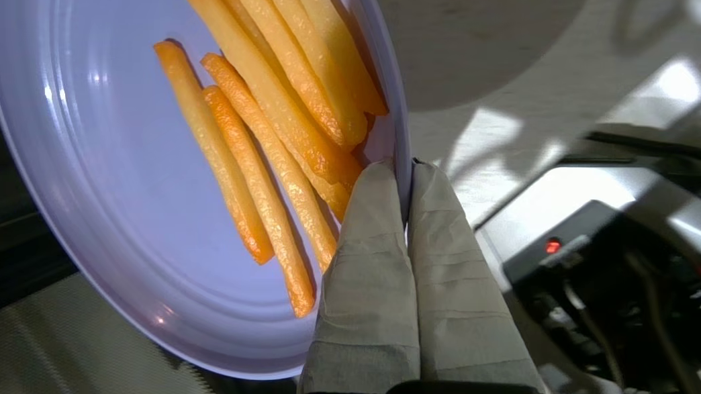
(1) Which sits closer to the camera, the surface at <130, 286> or the surface at <357, 65>, in this frame?
Solution: The surface at <357, 65>
(2) what is distance between the surface at <357, 65> and the surface at <277, 352>
Solution: Roughly 11.0cm
(3) Let me know whether the surface at <168, 141> is farther from the camera than 10cm.
Solution: Yes
(4) Straight-line distance, the surface at <234, 348> to the surface at <75, 110>?
Solution: Roughly 12.6cm
